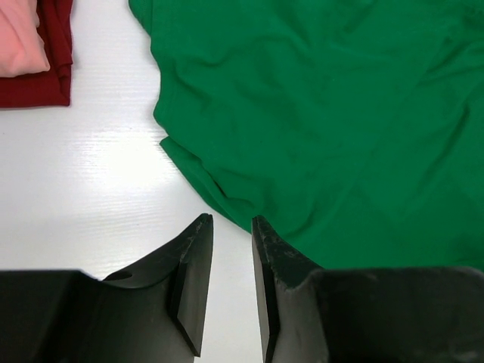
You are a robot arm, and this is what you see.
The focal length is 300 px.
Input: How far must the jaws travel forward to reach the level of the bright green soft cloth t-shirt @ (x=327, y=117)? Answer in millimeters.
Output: 204 mm.
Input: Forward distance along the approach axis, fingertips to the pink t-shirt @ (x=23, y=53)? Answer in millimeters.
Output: 180 mm.
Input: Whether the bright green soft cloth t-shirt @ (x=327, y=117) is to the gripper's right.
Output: Yes.
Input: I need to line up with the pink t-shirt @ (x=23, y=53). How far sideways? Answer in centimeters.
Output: Left: 19.4 cm.
